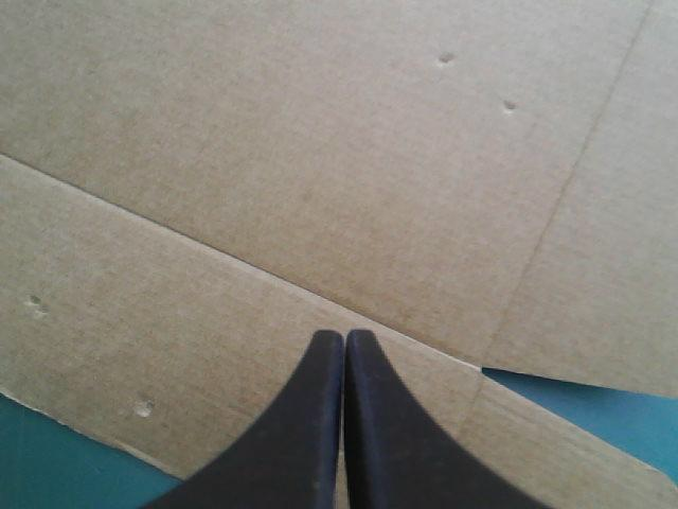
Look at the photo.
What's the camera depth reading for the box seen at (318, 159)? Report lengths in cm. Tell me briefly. About 28.2 centimeters.
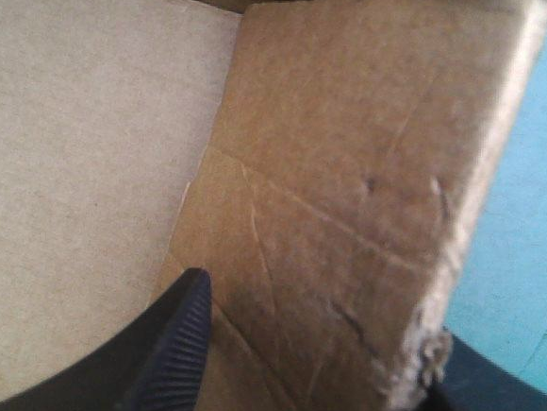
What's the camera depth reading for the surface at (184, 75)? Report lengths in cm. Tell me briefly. About 17.3 centimeters.
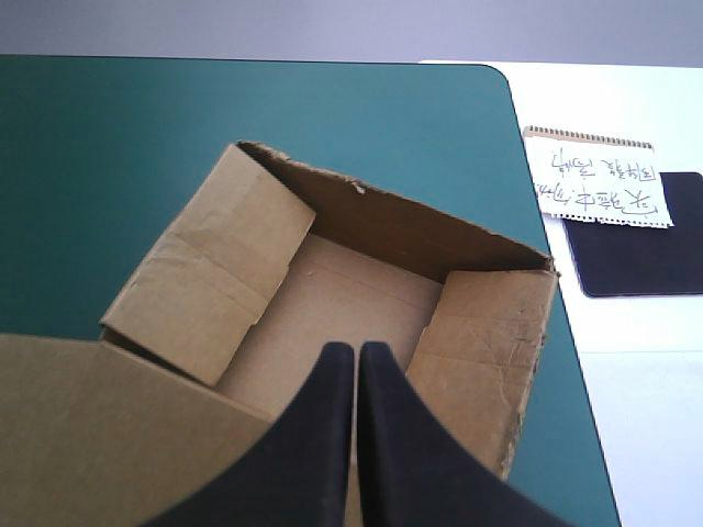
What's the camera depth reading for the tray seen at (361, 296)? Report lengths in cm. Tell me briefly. About 51.5 centimeters.
